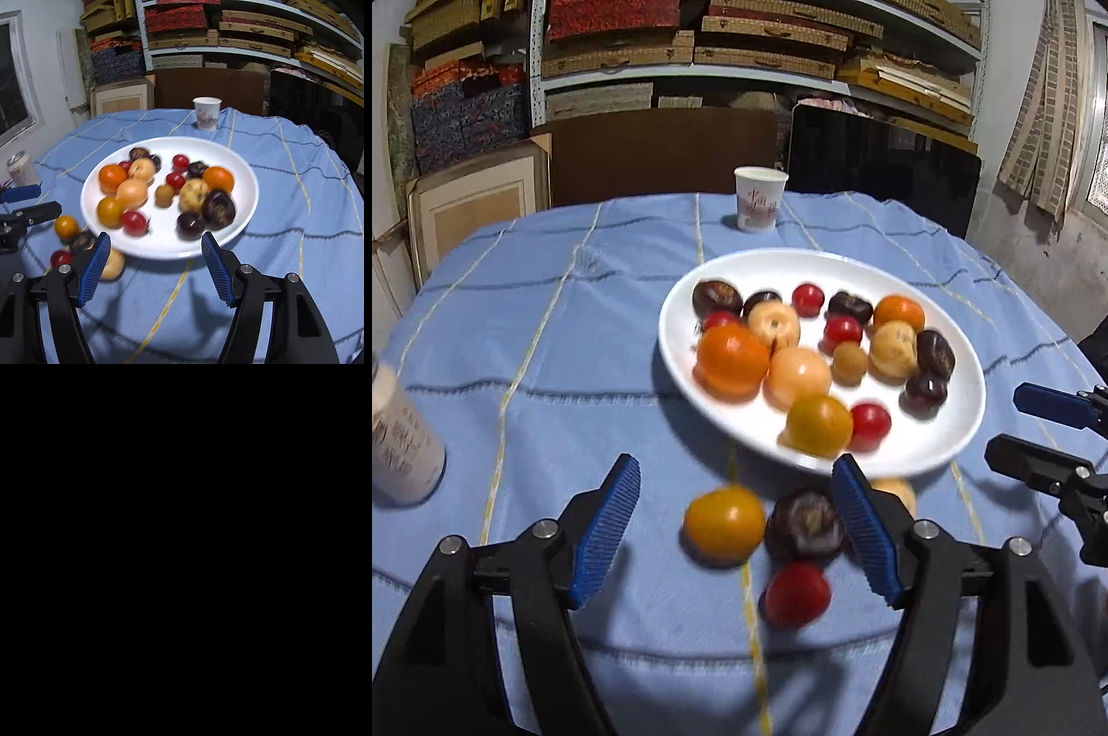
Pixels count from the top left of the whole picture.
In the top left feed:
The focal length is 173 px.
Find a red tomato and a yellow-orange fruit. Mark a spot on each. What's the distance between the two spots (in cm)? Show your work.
Red tomato: at (134, 223), depth ≈ 19.6 cm
Yellow-orange fruit: at (109, 211), depth ≈ 19.8 cm
Gap in the image plane ≈ 3.2 cm
Depth gap = 19.8 − 19.6 = 0.2 cm
Straight-line distance = √(gap in the image plane² + depth gap²) = √(3.2² + 0.2²) = 3.2 cm
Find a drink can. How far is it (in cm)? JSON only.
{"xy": [23, 169], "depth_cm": 28.5}
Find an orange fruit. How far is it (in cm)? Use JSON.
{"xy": [66, 227], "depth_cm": 20.2}
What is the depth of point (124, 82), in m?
1.22
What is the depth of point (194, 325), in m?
0.13
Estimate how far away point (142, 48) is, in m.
1.09
